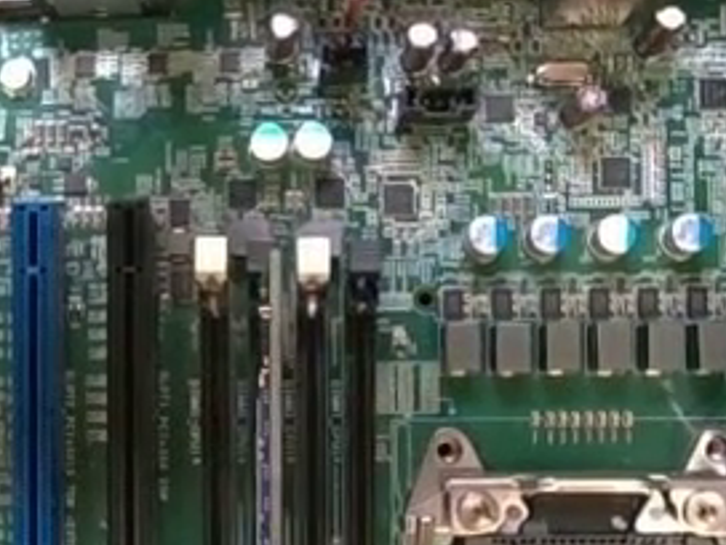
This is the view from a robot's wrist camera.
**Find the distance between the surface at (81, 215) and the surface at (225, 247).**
1.5 inches

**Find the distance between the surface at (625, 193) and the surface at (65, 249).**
4.8 inches

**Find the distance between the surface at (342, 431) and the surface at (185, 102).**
3.1 inches

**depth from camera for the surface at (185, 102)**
9.2 inches

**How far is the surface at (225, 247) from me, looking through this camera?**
8.4 inches

